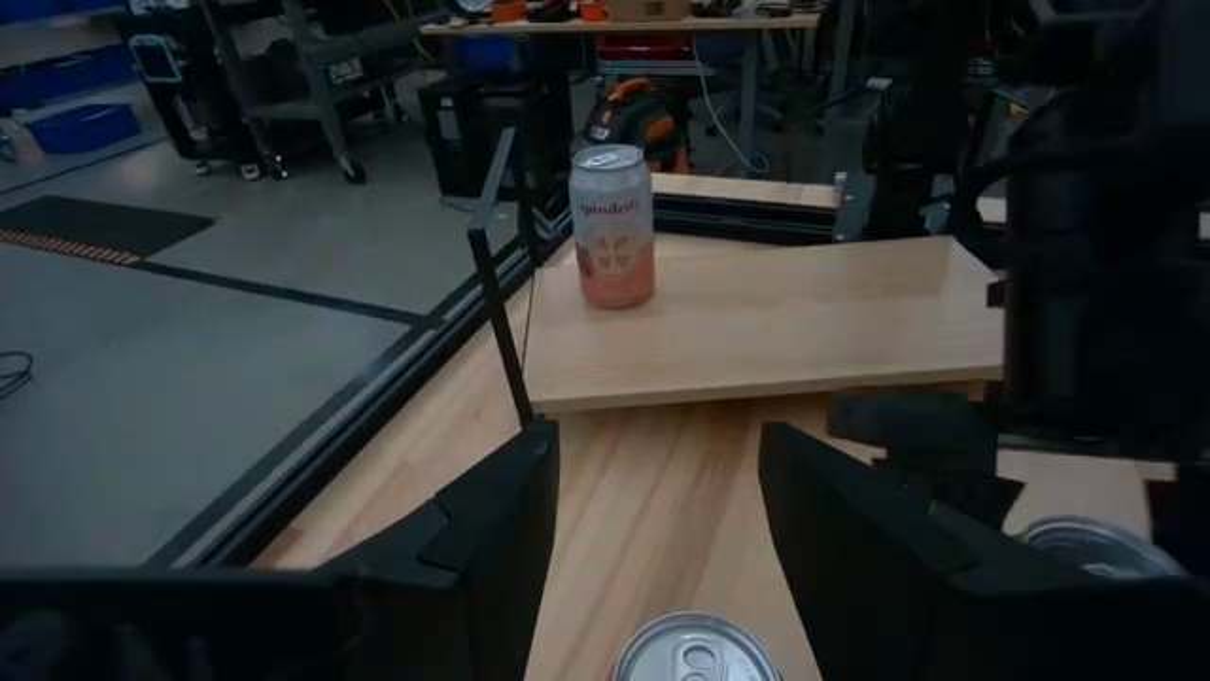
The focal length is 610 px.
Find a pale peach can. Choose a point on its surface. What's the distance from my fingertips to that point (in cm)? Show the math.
Where the fingertips would meet: at (665, 453), depth ≈ 11.0 cm
Pale peach can: at (611, 176), depth ≈ 45.4 cm
Ahead = object depth - fingertip depth = 45.4 - 11.0 = 34.4 cm
Right of the fingertips ≈ -0.8 cm
Down from the fingertips ≈ -14.5 cm
Distance = √(ahead² + right² + down²) = √(34.4² + (-0.8)² + (-14.5)²) = 37.3 cm
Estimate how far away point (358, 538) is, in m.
0.41
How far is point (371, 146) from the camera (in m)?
4.06
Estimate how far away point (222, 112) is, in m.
3.52
